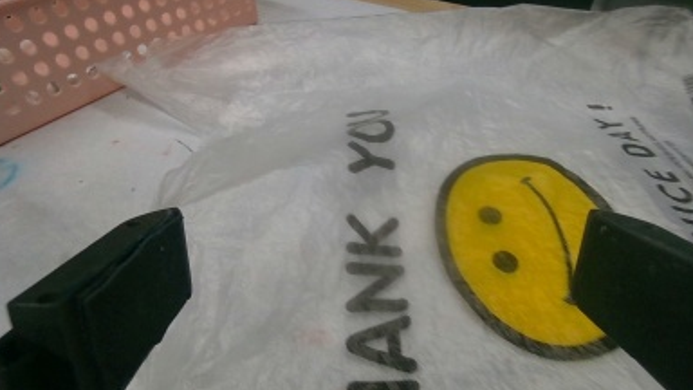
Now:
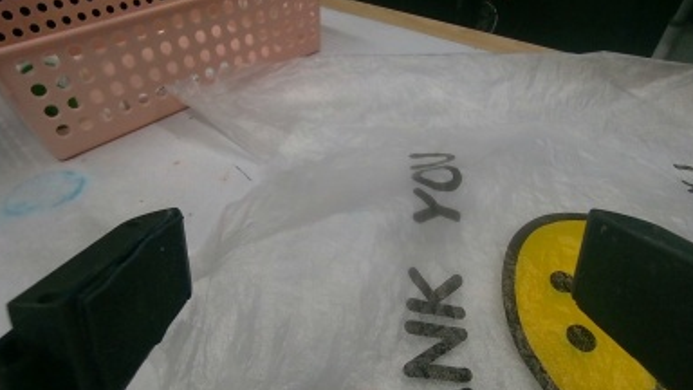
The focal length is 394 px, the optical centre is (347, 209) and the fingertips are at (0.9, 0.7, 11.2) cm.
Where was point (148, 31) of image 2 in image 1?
[69, 6]
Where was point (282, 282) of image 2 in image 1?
[224, 237]
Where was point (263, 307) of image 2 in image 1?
[206, 262]
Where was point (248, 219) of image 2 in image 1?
[187, 183]
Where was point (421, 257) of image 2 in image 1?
[358, 204]
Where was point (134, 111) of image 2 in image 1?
[64, 92]
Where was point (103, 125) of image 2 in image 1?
[32, 109]
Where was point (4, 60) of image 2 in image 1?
out of view
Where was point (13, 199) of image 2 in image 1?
out of view
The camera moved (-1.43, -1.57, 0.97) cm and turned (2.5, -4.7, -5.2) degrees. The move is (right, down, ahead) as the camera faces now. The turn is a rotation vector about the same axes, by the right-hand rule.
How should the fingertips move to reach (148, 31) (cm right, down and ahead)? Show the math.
Match in image 1: (69, 6)
Lens distortion: small
Without the rotation = (69, 6) rotated by (-2.5, 4.7, 5.2) degrees = (137, 16)
Shift in y = 16 - 31 = -15 px
Pixels from centre = 16 - 209 = -193 px
Depth = (focal length * move down - pixels from centre * move ahead) / shift = (394 * (-1.57) - (-193) * 0.97) / (-15) = (-618.58 - (-187.21)) / (-15) = -431.37 / (-15) = 28.8 cm
Right of the camera ≈ -14.7 cm
Down from the camera ≈ -13.1 cm
Offset = (right, down, depth) - fingertips = (-14.7, -13.1, 28.8) - (0.9, 0.7, 11.2) = (-15.6, -13.8, 17.6) cm
Between the fingers? no
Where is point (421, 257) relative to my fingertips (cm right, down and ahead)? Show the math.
Match in image 1: (358, 204)
Lens distortion: small
Without the rotation = (358, 204) rotated by (-2.5, 4.7, 5.2) degrees = (390, 224)
Shift in y = 224 - 257 = -33 px
Pixels from centre = 224 - 209 = 15 px
Depth = (focal length * move down - pixels from centre * move ahead) / shift = (394 * (-1.57) - 15 * 0.97) / (-33) = (-618.58 - 14.55) / (-33) = -633.13 / (-33) = 19.2 cm
Right of the camera = (x - centre x) * depth / focal length = (421 - 347) * 19.2 / 394 = 3.6 cm
Down from the camera = (y - centre y) * depth / focal length = (257 - 209) * 19.2 / 394 = 2.3 cm
Offset = (right, down, depth) - fingertips = (3.6, 2.3, 19.2) - (0.9, 0.7, 11.2) = (2.7, 1.6, 8.0) cm
Between the fingers? no
